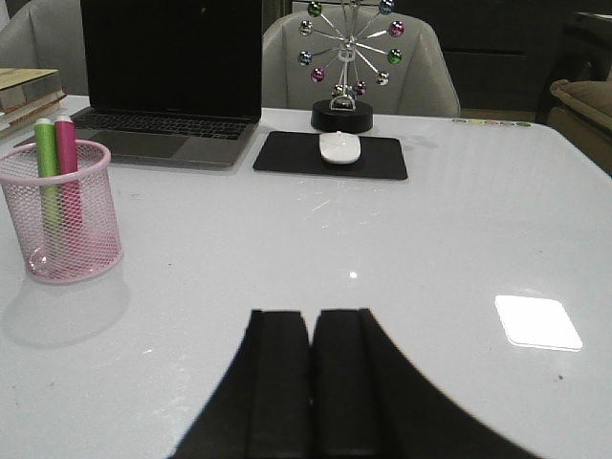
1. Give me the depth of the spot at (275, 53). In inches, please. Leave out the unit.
39.1
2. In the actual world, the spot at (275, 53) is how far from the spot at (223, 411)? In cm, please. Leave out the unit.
99.2
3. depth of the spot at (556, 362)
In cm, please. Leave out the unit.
34.4
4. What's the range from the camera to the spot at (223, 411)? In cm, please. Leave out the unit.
7.6
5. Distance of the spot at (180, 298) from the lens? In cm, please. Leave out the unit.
39.2
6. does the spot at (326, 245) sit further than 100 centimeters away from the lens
nope
